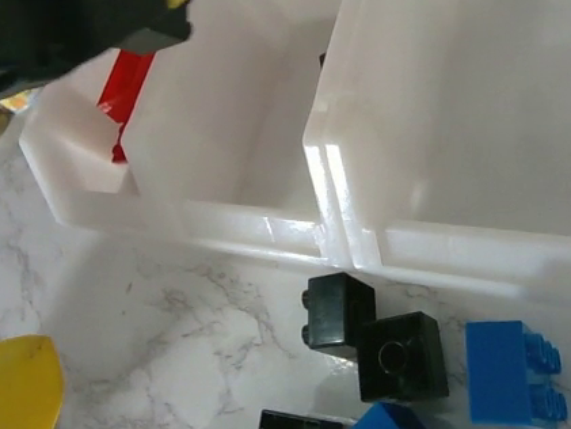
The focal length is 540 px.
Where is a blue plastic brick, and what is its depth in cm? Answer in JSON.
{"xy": [512, 360], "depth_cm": 17.3}
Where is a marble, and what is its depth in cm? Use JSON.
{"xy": [176, 340], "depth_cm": 31.1}
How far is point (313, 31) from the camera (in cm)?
35.8
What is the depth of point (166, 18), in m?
0.185
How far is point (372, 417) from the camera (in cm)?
20.3
